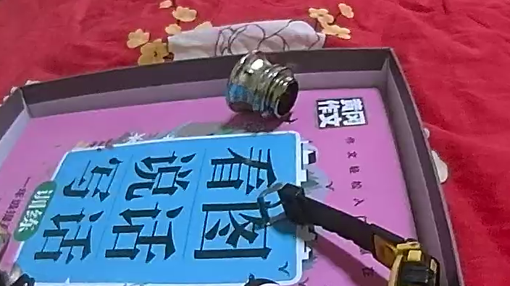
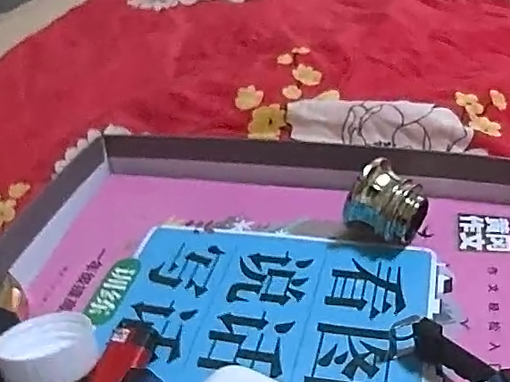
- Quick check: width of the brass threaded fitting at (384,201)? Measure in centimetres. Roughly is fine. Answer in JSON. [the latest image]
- {"answer_cm": 4}
